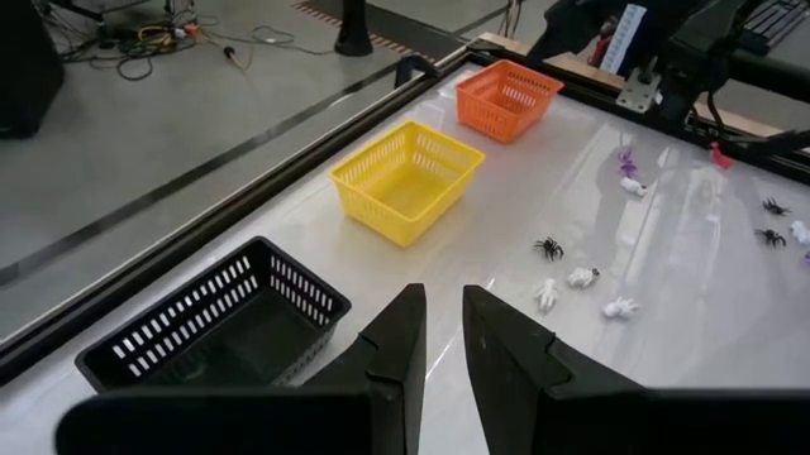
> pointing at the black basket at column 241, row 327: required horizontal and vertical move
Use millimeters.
Jog 156 mm left and 143 mm down.
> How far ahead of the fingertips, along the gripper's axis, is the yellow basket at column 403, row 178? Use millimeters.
It's 414 mm.
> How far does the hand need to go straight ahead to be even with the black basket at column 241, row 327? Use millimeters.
Something like 207 mm.
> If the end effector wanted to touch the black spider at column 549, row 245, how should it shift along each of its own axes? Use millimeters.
Shift 148 mm right, 117 mm down and 334 mm forward.
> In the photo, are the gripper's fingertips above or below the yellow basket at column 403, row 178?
The gripper's fingertips appear below the yellow basket at column 403, row 178 in the photo.
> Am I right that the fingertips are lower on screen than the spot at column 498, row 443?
No.
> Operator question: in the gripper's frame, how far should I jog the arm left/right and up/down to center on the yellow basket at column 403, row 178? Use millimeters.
Go 19 mm left and 58 mm down.
